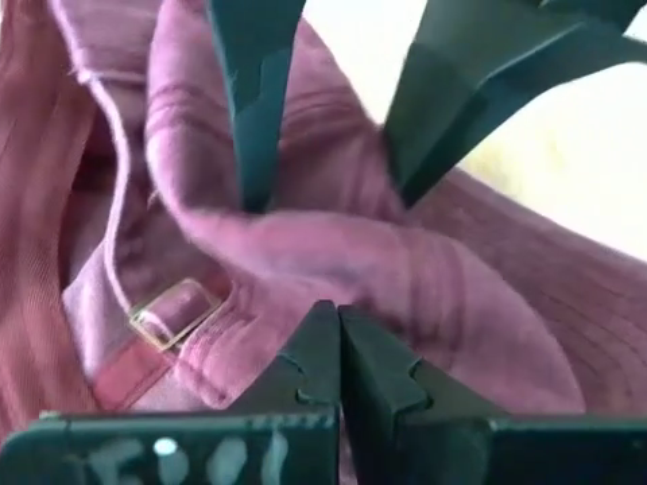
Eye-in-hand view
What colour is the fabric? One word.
Pink
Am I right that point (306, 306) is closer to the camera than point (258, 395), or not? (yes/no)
no
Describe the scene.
Dark green gripper fingers reach in from the top and bottom of the view over a crumpled piece of dusty pink fabric. The fabric has a strap with a small metal buckle at the lower left. A pale, bright surface shows at the upper right.
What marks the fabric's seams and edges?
Lines of stitching
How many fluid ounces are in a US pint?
16 fluid ounces
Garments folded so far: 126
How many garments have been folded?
126 garments
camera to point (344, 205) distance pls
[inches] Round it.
5 inches
